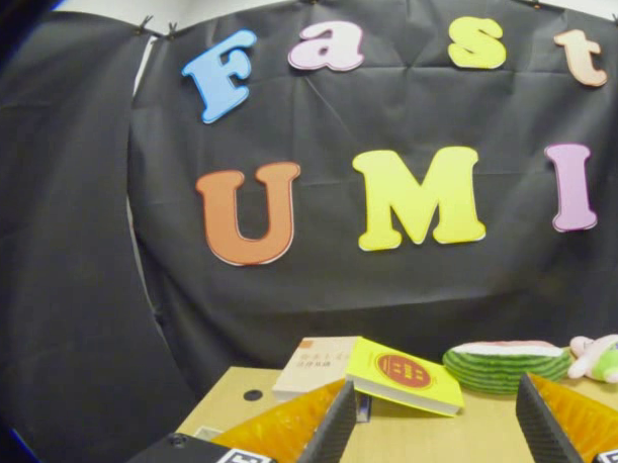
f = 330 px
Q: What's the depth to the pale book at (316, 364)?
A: 0.709 m.
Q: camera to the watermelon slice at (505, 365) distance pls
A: 0.537 m.
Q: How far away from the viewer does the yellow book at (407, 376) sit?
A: 0.616 m.
